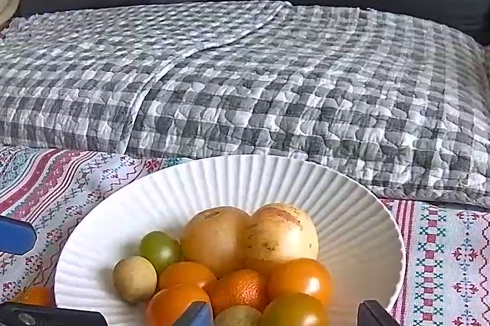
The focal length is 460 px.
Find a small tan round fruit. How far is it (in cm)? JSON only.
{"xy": [136, 279], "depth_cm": 25.3}
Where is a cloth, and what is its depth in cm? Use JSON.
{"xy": [484, 276], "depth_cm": 29.1}
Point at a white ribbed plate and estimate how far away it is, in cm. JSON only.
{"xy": [361, 248], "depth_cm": 28.1}
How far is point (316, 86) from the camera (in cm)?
43.2
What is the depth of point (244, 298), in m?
0.237
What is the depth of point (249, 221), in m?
0.272
